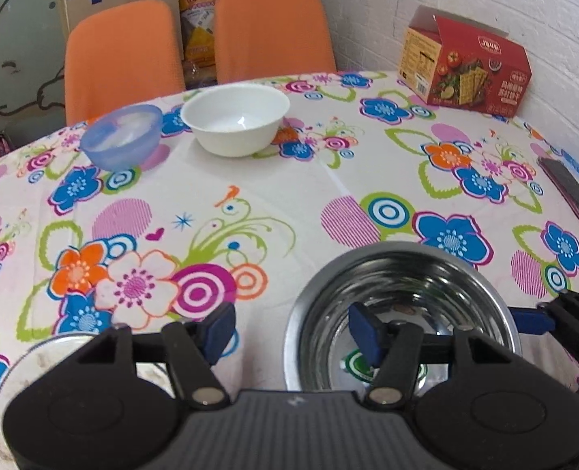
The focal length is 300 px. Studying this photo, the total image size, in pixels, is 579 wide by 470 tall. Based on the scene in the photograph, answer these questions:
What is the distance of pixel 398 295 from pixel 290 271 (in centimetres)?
8.1

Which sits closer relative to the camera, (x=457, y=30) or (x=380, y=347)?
(x=380, y=347)

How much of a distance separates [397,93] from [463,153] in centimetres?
17.4

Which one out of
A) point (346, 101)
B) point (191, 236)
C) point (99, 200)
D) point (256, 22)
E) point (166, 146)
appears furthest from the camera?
point (256, 22)

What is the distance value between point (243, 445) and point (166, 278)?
0.191 meters

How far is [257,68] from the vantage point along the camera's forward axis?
0.799 meters

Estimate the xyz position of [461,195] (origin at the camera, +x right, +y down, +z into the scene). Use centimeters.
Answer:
(18.6, -4.3, 28.9)

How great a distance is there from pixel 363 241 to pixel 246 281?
0.100m

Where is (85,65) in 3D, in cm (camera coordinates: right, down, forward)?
(-57.6, -47.1, 60.2)

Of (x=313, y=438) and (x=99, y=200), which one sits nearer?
(x=313, y=438)

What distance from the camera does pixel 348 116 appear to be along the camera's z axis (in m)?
0.379

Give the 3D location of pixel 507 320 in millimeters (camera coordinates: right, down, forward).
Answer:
(133, 53, 145)

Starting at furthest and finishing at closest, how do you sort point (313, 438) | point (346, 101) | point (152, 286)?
point (346, 101) > point (152, 286) > point (313, 438)

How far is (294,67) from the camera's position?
0.834 metres

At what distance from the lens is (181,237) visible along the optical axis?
24.1cm

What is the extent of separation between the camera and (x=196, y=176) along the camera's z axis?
0.290 m

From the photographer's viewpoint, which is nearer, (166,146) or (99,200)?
(99,200)

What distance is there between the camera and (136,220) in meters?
0.251

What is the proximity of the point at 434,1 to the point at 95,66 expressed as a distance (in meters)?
0.919

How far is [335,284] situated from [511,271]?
7.50 inches

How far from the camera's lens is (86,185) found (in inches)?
11.12

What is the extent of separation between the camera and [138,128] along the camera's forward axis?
31.9cm

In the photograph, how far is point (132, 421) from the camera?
4.7cm
